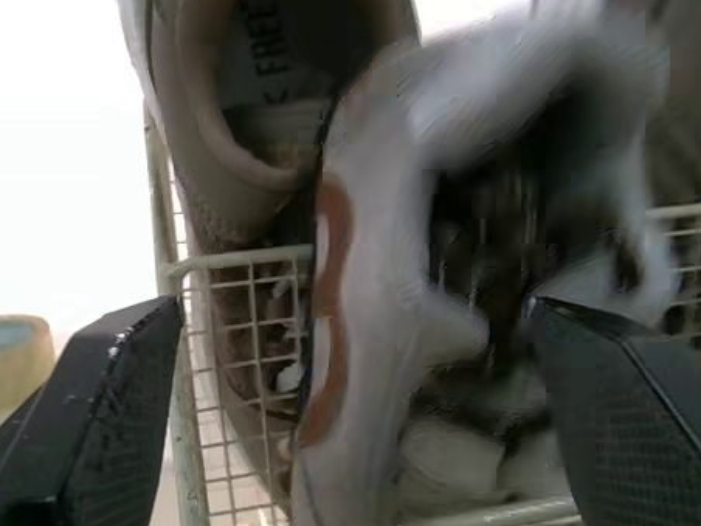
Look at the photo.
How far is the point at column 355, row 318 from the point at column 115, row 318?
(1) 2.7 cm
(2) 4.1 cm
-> (2)
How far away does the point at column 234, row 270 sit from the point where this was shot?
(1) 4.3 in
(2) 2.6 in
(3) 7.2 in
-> (3)
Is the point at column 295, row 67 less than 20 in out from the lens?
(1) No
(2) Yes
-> (2)
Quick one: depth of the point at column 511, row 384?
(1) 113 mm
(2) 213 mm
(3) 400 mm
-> (1)
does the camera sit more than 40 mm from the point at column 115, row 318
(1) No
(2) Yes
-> (2)
